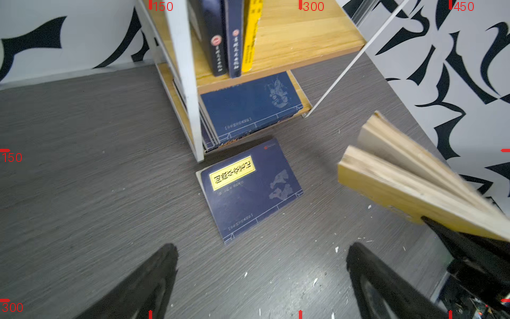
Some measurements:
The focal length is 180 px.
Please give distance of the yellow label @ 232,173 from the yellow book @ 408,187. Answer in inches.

10.1

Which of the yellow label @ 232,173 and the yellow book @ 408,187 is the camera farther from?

yellow label

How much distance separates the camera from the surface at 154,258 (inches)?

3.2

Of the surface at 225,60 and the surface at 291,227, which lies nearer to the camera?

surface at 225,60

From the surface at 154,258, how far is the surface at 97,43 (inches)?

17.7

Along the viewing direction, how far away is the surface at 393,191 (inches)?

8.0

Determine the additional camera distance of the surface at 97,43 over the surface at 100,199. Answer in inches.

2.4

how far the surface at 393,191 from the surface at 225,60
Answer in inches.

8.7

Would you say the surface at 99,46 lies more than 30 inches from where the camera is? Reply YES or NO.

NO

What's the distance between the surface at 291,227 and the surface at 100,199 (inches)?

13.2

